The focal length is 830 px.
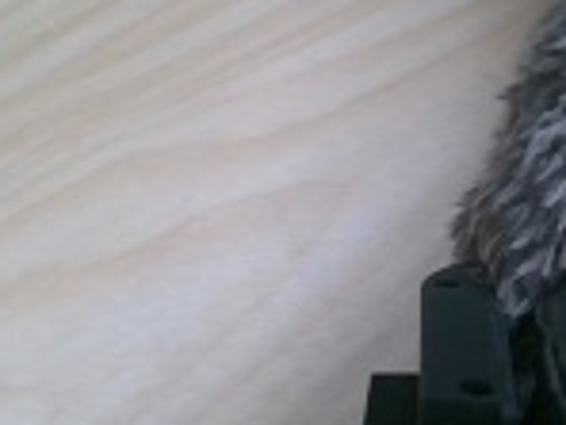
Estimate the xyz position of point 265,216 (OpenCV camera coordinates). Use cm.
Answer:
(-0.2, 0.1, 14.7)

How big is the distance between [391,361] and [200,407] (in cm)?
3.0

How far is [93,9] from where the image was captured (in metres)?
0.178

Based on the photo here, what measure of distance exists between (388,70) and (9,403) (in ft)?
0.294

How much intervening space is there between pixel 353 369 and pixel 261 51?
2.73 inches

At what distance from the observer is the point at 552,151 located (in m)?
0.096

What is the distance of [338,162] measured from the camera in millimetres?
153

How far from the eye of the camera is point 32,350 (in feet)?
0.447

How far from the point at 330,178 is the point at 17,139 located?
5.6 centimetres

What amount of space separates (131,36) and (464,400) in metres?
0.120

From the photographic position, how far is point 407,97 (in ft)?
0.526

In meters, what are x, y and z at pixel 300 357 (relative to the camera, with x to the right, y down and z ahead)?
(0.003, 0.023, 0.132)

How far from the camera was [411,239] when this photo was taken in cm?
14.3

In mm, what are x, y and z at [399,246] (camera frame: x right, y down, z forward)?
(20, 6, 142)

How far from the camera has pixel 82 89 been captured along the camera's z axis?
0.544 feet

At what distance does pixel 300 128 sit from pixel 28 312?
0.185 feet

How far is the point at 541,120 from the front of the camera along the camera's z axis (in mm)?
98

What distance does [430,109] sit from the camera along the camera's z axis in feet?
0.520
